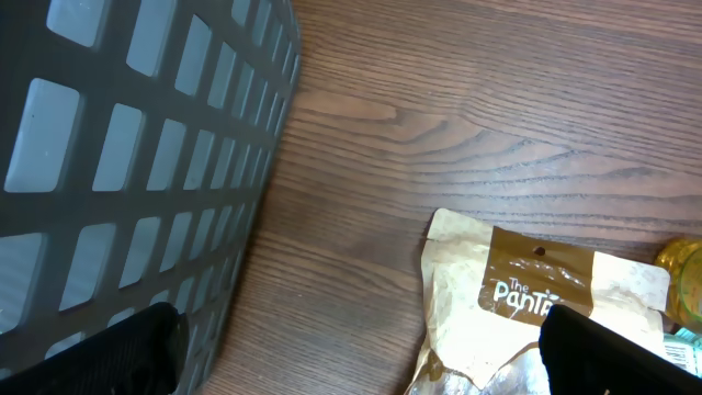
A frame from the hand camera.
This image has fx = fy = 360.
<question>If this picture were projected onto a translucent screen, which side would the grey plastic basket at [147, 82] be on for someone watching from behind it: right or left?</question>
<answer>right</answer>
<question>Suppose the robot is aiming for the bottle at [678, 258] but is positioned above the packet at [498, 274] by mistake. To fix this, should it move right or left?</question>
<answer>right</answer>
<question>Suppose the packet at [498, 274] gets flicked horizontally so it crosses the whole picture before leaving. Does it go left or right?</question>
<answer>left</answer>
